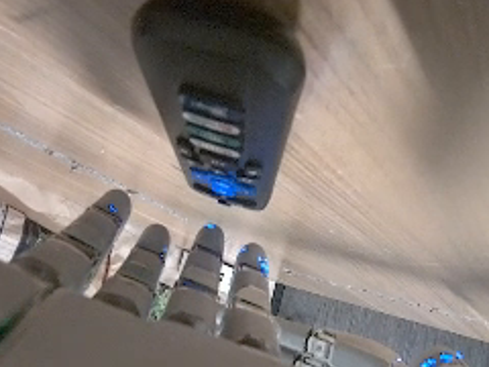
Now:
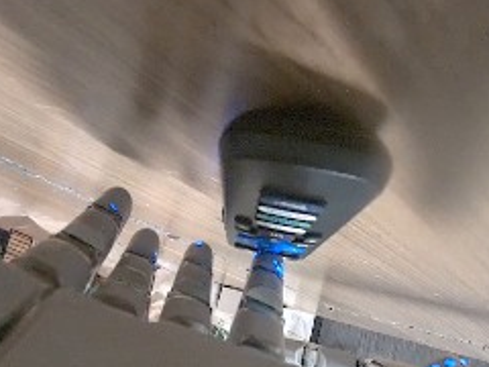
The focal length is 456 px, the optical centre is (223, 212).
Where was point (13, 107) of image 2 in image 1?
out of view
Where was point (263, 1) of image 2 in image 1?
out of view
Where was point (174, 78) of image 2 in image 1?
out of view
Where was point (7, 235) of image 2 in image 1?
out of view
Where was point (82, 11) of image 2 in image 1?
out of view
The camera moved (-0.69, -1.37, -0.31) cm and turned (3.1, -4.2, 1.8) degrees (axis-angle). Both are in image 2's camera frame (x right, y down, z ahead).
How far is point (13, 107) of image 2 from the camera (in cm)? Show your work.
Same point in image 1: out of view, so can't triangulate
Estimated depth ≈ 19.1 cm
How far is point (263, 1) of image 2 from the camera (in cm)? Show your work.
Same point in image 1: out of view, so can't triangulate
Estimated depth ≈ 8.3 cm
